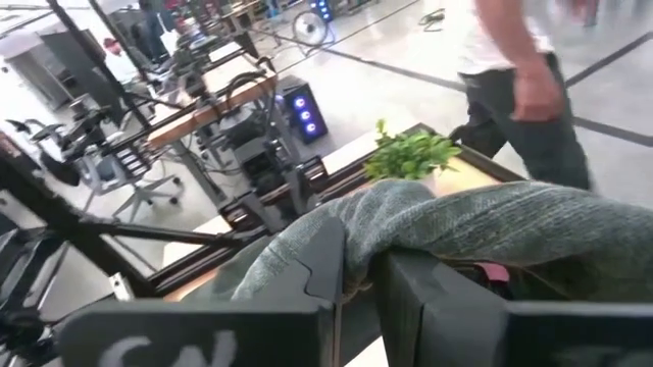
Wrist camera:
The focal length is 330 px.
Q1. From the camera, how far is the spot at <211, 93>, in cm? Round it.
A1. 204 cm.

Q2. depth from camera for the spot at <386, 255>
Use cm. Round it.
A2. 8 cm.

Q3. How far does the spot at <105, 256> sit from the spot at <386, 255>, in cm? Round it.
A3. 75 cm.

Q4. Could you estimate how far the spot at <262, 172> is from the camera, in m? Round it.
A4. 0.53 m.

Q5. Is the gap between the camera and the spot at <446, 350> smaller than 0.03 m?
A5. Nope.

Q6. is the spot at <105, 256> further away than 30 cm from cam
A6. Yep.

